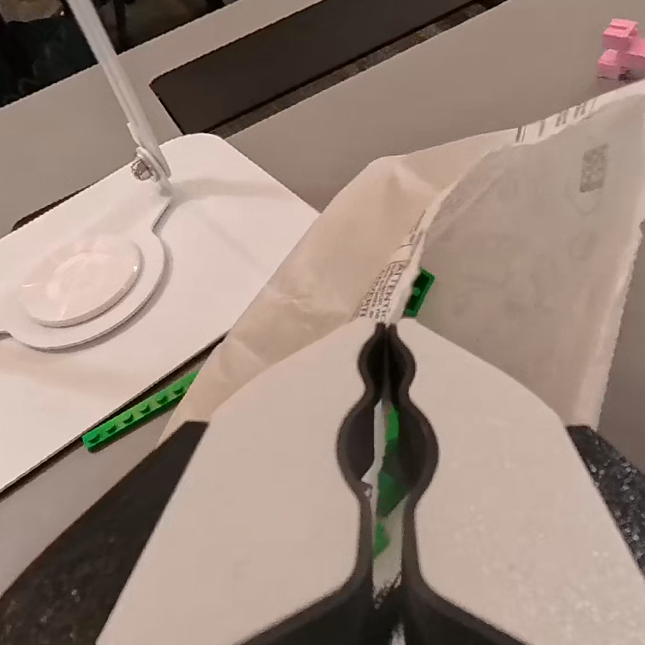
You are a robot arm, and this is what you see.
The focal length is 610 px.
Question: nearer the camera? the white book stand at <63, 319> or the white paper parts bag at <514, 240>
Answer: white paper parts bag

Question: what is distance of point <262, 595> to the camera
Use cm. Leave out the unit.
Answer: 6.8

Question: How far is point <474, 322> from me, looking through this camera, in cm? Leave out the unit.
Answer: 15.6

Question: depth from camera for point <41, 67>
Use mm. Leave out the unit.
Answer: 1598

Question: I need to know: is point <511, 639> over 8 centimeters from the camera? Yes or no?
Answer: No.

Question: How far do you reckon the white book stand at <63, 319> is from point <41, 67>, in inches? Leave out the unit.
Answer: 59.6

